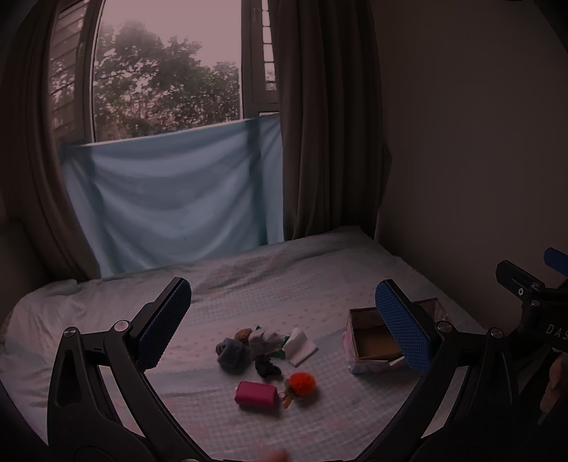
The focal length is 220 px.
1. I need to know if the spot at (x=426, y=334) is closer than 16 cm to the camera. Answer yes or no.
Yes.
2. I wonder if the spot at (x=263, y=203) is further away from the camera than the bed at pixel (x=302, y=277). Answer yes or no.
Yes.
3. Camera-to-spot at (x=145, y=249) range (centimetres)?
103.7
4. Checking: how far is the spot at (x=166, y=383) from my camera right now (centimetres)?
43.9
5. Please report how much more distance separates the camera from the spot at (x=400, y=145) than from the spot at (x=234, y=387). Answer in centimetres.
49.1
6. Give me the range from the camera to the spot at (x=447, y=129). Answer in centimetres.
66.9
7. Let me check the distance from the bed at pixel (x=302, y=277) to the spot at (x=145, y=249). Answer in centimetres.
86.0
